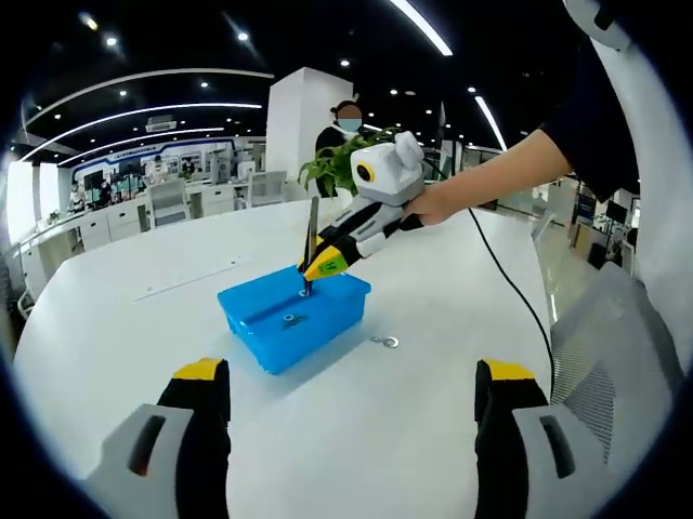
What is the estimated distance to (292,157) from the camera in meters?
3.055

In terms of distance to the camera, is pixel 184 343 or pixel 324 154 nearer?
pixel 184 343

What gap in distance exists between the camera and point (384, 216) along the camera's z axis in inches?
9.99

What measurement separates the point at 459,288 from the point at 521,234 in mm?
862

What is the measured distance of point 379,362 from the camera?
0.239m

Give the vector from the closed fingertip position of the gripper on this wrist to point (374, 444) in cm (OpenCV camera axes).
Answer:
(1.6, 9.6, 2.9)

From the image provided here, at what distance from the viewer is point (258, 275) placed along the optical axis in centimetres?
41.1

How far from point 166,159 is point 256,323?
21.196ft

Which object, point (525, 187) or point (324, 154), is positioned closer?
point (525, 187)

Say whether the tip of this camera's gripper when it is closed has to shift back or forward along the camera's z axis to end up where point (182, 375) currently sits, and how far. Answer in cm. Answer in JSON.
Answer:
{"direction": "back", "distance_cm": 5.0}

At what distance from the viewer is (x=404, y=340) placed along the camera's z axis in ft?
0.901

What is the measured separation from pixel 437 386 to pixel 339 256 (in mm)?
178

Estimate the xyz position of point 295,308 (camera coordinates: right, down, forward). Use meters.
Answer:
(-0.082, 0.071, 0.321)

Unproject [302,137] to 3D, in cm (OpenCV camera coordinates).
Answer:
(-70.5, -177.7, 292.7)

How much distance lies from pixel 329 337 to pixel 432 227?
70.5cm

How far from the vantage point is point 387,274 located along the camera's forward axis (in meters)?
0.449

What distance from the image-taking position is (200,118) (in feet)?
13.421

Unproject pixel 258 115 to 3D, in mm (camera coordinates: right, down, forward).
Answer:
(-2348, -3670, 4579)

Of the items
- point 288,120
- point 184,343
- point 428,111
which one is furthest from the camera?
point 428,111

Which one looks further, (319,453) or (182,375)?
(319,453)

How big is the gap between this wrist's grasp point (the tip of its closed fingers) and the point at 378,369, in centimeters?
13.1

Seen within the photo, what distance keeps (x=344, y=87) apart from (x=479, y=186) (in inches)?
156.52

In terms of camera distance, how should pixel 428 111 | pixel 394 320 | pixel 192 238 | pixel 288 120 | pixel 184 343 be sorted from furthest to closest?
pixel 428 111 → pixel 288 120 → pixel 192 238 → pixel 394 320 → pixel 184 343

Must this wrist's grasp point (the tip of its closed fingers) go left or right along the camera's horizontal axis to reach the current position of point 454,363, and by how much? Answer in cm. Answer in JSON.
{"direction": "right", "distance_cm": 11.9}

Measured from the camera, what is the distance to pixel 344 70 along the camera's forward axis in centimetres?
279.8

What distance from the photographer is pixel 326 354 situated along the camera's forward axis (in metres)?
0.248

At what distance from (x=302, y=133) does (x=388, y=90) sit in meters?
2.080
